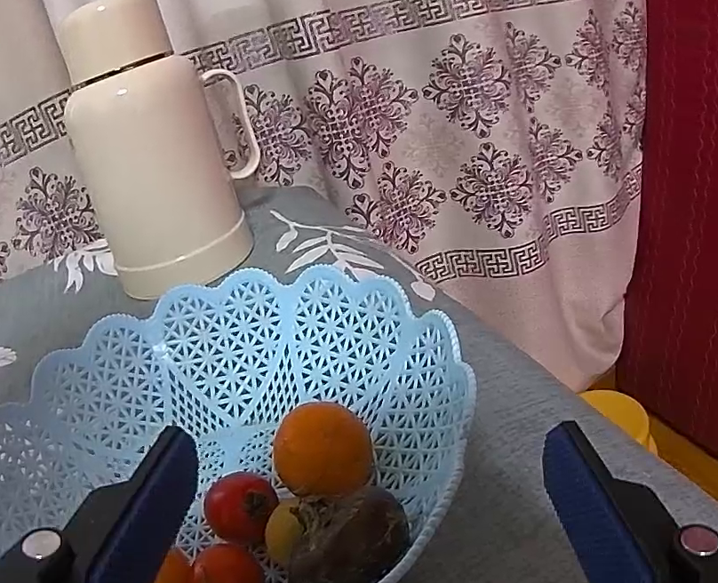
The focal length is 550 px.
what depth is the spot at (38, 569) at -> The depth is 0.062 m.
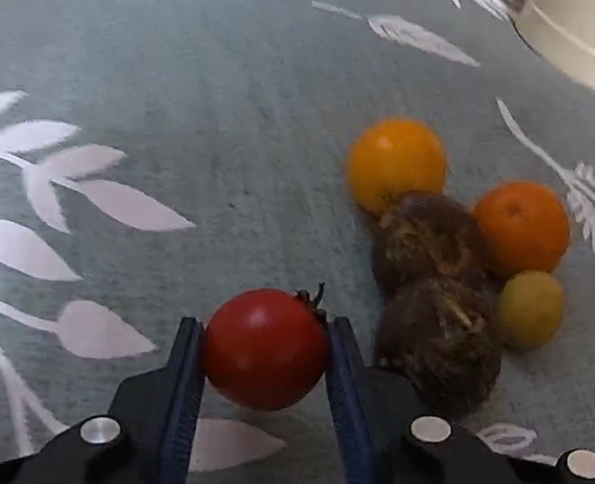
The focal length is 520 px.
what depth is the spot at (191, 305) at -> The depth is 0.153 m.
